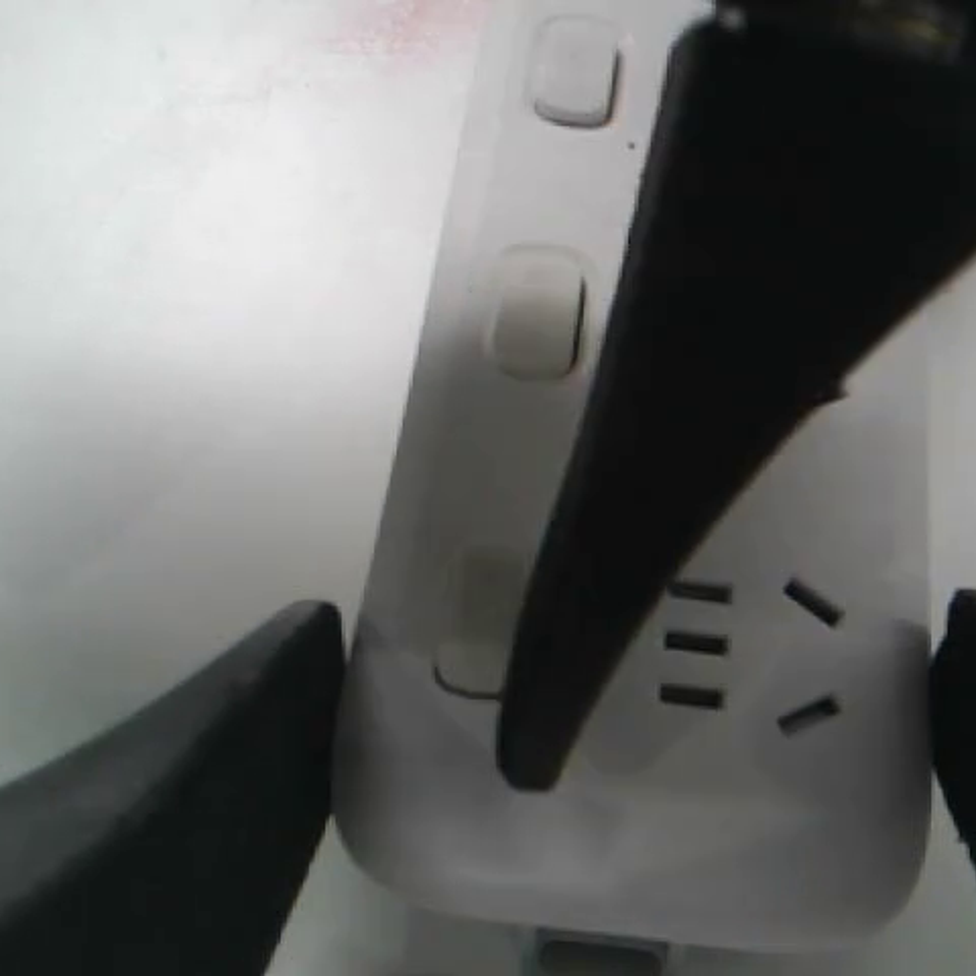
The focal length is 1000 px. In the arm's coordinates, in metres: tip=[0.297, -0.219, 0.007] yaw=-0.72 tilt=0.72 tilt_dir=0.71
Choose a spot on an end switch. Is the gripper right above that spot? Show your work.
End switch: pixel (474, 633)
Where the gripper would land: (644, 709)
Error right in the image ≈ -0.020 m
Error up in the image ≈ 0.006 m
Image right, in the arm's axes = (cos(yaw), sin(yaw)) = (cos(-0.72), sin(-0.72)) = (0.752, -0.659)
Image up, in the arm's axes = (-sin(yaw), cos(yaw)) = (0.659, 0.752)
Move = error right · image right + error up · image up = -0.020 · (0.752, -0.659) + 0.006 · (0.659, 0.752) = (-0.011, 0.018) m
Target = tip + move = (0.297, -0.219) + (-0.011, 0.018) = (0.286, -0.201) m
Length of the move = √((-0.011)² + 0.018²) = 0.021 m
Lined up (within 0.02 m)? 0.021 ≥ 0.02, so no
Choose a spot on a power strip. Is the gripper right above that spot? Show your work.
Power strip: pixel (838, 450)
Where the gripper would land: (644, 709)
Error right in the image ≈ 0.022 m
Error up in the image ≈ 0.028 m
Image right, in the arm's axes = (cos(yaw), sin(yaw)) = (cos(-0.72), sin(-0.72)) = (0.752, -0.659)
Image up, in the arm's axes = (-sin(yaw), cos(yaw)) = (0.659, 0.752)
Move = error right · image right + error up · image up = 0.022 · (0.752, -0.659) + 0.028 · (0.659, 0.752) = (0.035, 0.007) m
Target = tip + move = (0.297, -0.219) + (0.035, 0.007) = (0.332, -0.212) m
Length of the move = √(0.035² + 0.007²) = 0.036 m
Lined up (within 0.02 m)? 0.036 ≥ 0.02, so no
